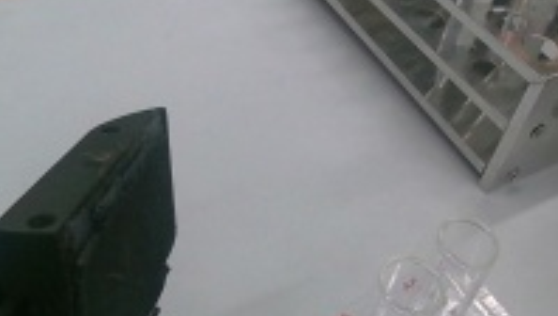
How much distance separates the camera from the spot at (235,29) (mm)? From the lens, the spot at (235,29) is about 371 mm away.
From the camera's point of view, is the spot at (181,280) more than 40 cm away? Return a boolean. false
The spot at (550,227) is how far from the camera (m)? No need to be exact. The z-distance from the camera to the spot at (550,227) is 0.29 m.
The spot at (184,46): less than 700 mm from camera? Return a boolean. true
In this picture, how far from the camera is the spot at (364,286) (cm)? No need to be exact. The spot at (364,286) is at a depth of 26 cm.
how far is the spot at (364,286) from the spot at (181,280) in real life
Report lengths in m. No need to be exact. In the real scene, the spot at (181,280) and the spot at (364,286) are separated by 0.08 m, point to point.
